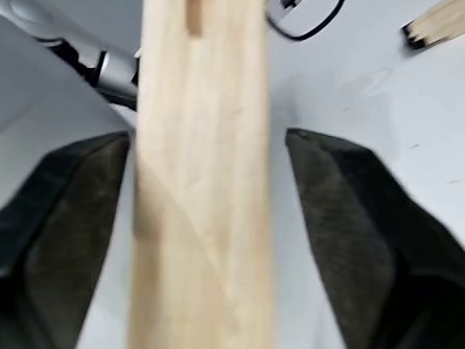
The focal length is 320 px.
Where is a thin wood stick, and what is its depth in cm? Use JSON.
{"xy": [202, 287], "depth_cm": 8.2}
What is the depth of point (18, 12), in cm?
30.5
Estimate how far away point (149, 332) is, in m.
0.08
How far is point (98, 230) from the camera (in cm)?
8.0
